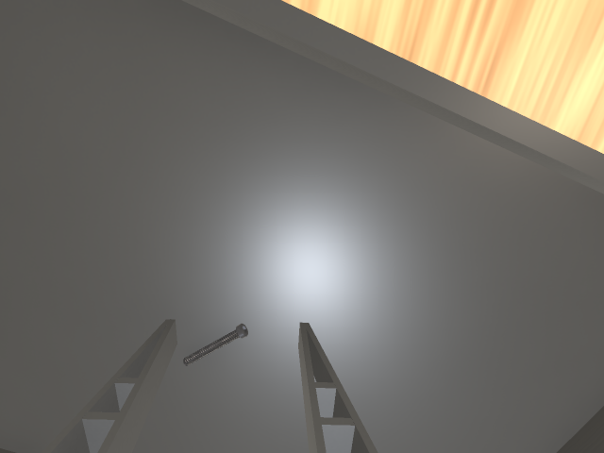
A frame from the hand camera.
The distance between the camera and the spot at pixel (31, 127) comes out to 0.079 m.
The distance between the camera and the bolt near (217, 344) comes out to 0.103 m.
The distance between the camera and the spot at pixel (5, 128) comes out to 0.079 m.
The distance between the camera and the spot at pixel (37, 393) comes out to 0.109 m.
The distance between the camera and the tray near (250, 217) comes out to 0.093 m.
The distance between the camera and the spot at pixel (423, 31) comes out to 0.084 m.
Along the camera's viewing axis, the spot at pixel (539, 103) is 0.092 m out.
